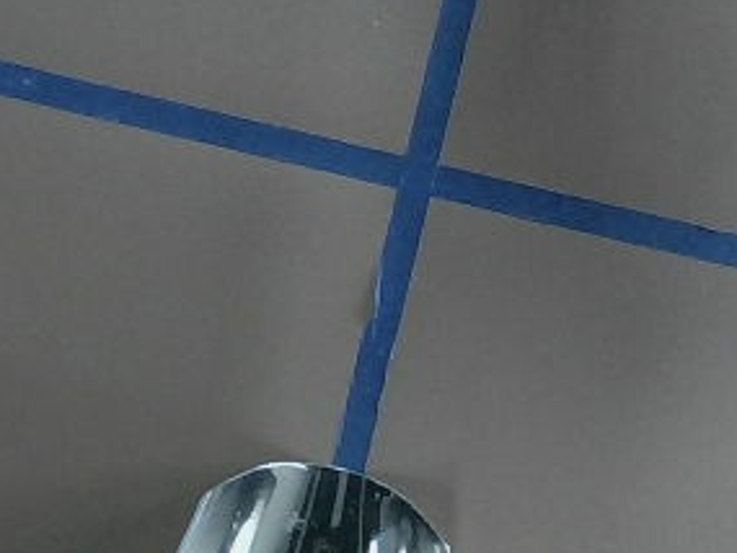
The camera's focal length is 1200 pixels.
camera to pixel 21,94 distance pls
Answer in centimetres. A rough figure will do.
35 cm
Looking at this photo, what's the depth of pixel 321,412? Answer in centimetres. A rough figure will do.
35 cm
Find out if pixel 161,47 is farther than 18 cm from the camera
yep
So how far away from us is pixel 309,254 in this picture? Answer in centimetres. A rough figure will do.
35 cm
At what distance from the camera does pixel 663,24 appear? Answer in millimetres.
358 mm
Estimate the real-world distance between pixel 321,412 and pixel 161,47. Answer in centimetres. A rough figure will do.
12 cm
